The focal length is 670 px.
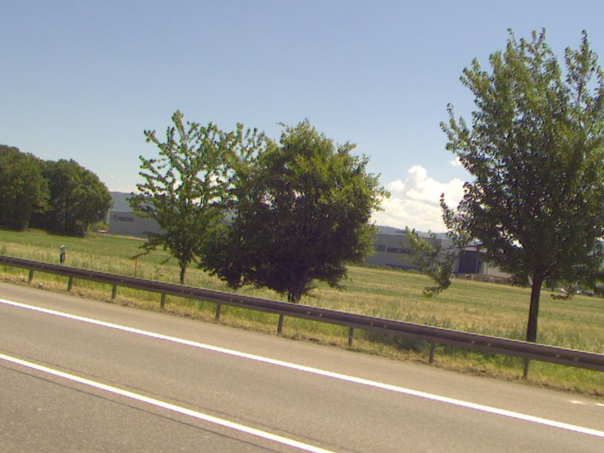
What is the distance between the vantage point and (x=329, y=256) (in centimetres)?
2343

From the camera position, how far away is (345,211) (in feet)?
70.4

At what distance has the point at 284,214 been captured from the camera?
21954 millimetres

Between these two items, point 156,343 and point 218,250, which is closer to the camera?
point 156,343

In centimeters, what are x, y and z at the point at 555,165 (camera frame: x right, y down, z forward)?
(670, -154, 1760)

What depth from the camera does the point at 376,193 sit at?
22.1 m

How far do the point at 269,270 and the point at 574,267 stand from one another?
9.83 meters

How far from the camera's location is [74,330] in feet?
38.4

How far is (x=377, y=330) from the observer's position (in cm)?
1430

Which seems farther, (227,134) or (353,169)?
(227,134)

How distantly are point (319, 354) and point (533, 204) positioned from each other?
804cm

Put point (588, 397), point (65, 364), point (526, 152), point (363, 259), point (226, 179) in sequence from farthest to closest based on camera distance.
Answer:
1. point (226, 179)
2. point (363, 259)
3. point (526, 152)
4. point (588, 397)
5. point (65, 364)

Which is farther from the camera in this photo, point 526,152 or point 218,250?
point 218,250

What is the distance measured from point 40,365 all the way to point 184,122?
18942 mm

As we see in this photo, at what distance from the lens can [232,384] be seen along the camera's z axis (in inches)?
327

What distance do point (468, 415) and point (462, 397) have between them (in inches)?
55.1

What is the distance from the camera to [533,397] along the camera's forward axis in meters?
10.3

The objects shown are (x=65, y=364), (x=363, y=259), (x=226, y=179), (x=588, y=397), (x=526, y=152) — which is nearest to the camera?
(x=65, y=364)

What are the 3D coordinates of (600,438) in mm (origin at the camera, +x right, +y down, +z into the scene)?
(3526, 2407, 7625)

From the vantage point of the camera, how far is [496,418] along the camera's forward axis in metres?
8.19

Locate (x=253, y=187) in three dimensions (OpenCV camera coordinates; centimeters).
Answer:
(-159, -123, 2297)

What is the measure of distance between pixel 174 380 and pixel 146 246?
1782cm

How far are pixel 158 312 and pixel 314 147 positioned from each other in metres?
7.90
